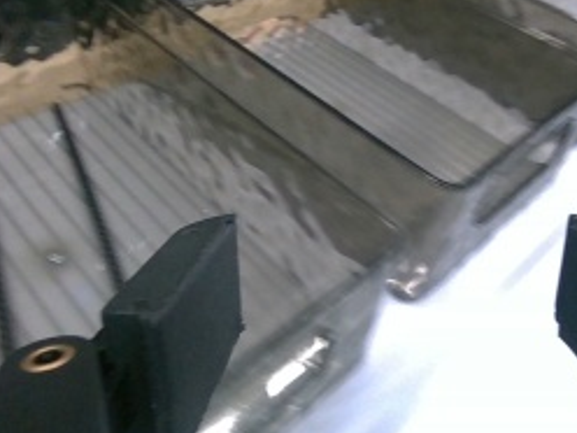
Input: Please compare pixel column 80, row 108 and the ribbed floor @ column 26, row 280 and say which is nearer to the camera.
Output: ribbed floor @ column 26, row 280
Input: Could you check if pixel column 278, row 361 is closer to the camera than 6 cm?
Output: No.
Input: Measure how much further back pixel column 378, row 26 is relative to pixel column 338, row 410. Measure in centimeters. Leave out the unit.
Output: 17.2
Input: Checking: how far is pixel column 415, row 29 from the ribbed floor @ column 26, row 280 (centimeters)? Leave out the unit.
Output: 28.0
